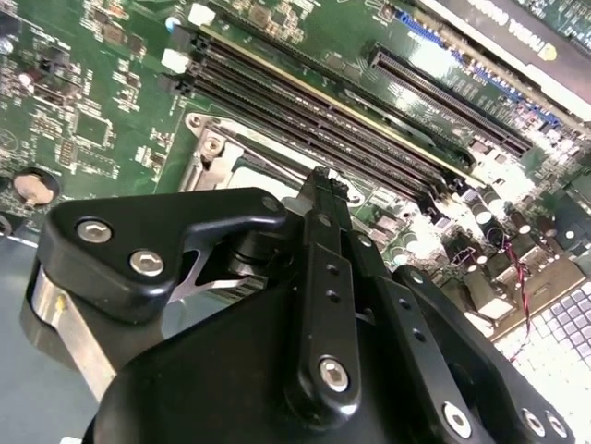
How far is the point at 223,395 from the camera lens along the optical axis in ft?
0.191

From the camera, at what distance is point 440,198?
0.186 m

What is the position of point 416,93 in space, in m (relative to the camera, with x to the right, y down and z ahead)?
(0.054, -0.055, 0.159)

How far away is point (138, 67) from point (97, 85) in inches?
0.93

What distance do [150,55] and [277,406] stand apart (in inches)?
6.21

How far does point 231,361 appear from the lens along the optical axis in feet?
0.212

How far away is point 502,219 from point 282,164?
0.132 metres

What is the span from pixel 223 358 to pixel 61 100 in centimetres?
15.5

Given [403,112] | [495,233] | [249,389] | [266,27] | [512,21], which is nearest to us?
[249,389]

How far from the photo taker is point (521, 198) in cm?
20.2

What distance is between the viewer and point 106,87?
0.171 m

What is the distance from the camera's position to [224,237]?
101mm

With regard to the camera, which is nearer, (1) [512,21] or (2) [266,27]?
(1) [512,21]

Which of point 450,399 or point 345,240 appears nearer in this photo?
point 450,399

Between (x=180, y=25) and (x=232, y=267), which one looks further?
(x=180, y=25)

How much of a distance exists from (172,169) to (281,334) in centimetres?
14.6

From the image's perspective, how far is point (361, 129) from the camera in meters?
0.175

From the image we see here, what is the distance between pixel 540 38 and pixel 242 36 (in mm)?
98

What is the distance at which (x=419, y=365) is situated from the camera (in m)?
0.071

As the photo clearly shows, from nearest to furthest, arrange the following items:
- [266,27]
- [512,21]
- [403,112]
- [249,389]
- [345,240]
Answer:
[249,389] < [512,21] < [345,240] < [266,27] < [403,112]

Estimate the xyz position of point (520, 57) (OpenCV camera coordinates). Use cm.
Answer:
(5.8, -4.2, 9.4)

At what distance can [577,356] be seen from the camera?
316 mm

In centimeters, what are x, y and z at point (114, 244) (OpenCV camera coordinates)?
(-3.5, 0.5, 7.2)
